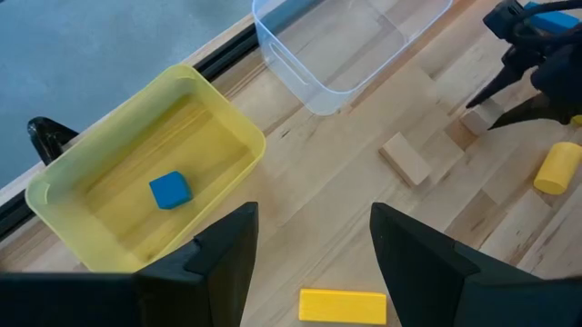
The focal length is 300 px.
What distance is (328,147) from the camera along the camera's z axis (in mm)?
351

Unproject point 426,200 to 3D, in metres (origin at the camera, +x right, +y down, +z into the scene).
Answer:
(0.160, 0.041, 0.350)

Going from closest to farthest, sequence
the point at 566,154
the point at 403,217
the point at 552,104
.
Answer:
the point at 403,217 < the point at 552,104 < the point at 566,154

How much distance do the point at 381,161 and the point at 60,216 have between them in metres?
0.335

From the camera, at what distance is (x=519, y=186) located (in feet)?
1.202

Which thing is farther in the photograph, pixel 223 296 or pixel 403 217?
pixel 403 217

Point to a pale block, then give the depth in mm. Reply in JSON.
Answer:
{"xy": [480, 118], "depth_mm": 363}

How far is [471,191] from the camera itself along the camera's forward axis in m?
0.358

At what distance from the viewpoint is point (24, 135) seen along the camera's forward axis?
111.2 centimetres

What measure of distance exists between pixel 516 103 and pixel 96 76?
1.389 metres

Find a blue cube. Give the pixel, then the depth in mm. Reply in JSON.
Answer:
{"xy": [170, 190], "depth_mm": 293}

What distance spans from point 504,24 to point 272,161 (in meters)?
0.281

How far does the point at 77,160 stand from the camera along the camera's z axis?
10.75 inches

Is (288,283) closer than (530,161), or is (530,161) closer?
(288,283)

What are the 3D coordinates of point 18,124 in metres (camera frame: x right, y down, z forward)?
(-1.052, -0.158, 1.118)

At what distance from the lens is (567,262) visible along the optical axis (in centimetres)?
35.2

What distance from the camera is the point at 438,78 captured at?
388 millimetres

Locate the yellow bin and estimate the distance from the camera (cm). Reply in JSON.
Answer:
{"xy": [145, 196], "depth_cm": 31.7}

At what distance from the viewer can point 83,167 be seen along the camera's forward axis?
0.941ft

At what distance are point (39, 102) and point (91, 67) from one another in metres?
0.233
